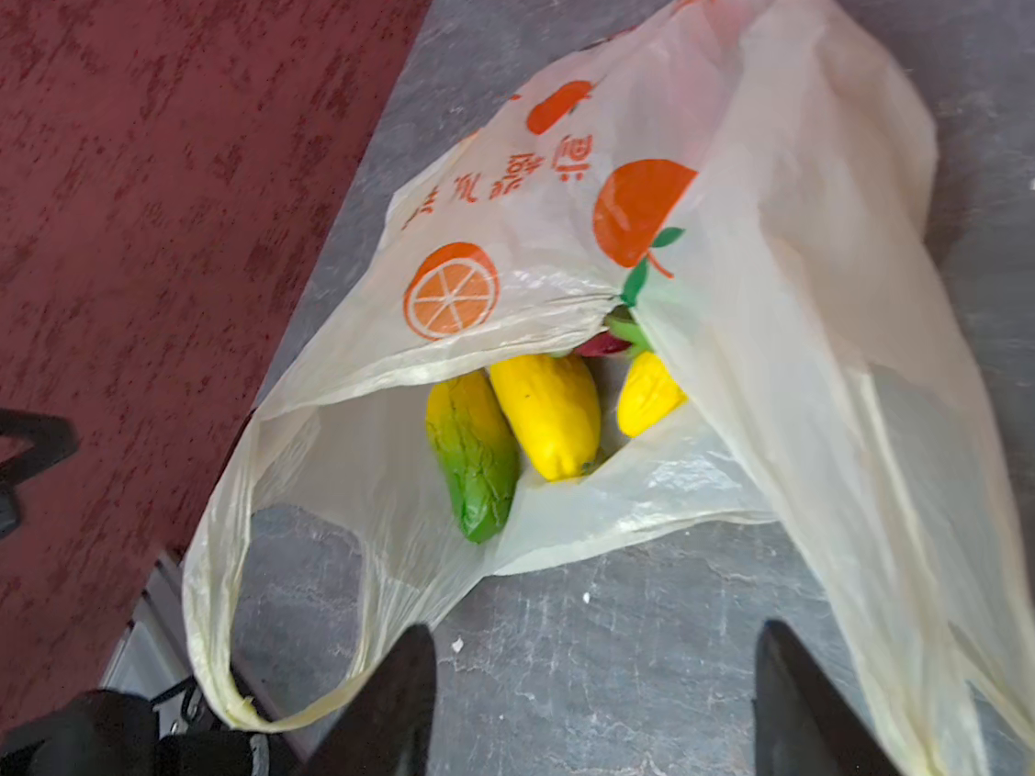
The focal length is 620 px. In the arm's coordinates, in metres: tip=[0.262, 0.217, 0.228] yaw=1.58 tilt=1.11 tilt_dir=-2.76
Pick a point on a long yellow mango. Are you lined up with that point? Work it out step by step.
Long yellow mango: pixel (543, 388)
Where the gripper would land, going straight down: (916, 687)
Offset right in the picture ≈ -0.152 m
Offset up in the picture ≈ 0.138 m
Picture right, in the arm's axes = (cos(yaw), sin(yaw)) = (cos(1.58), sin(1.58)) = (-0.009, 1.000)
Picture up, in the arm's axes = (-sin(yaw), cos(yaw)) = (-1.000, -0.009)
Move = offset right × picture right + offset up × picture up = -0.152 × (-0.009, 1.000) + 0.138 × (-1.000, -0.009) = (-0.137, -0.153) m
New position = tip + move = (0.262, 0.217) + (-0.137, -0.153) = (0.125, 0.064) m
Length of the move = √((-0.137)² + (-0.153)²) = 0.205 m
Lined up (within 0.02 m)? 0.205 ≥ 0.02, so no
